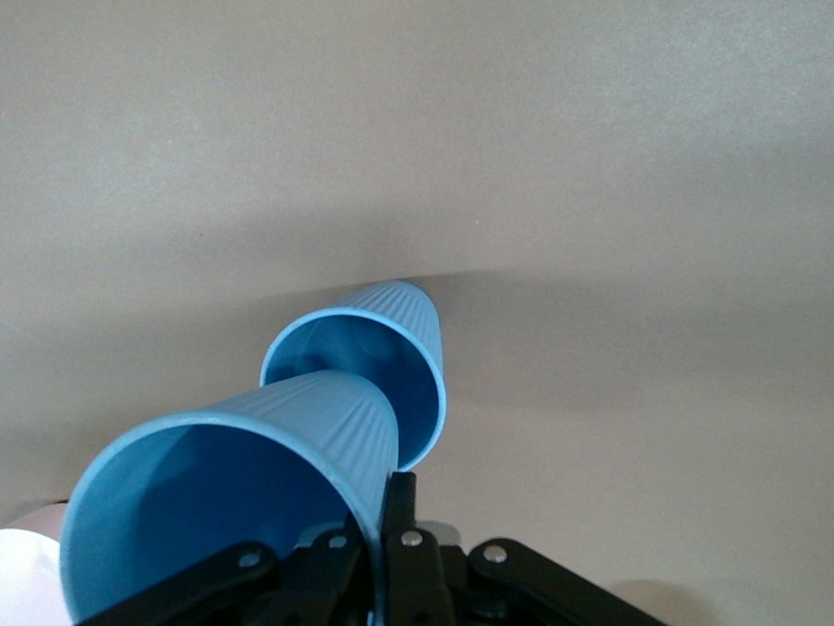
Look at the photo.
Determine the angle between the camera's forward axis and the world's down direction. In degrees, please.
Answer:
20
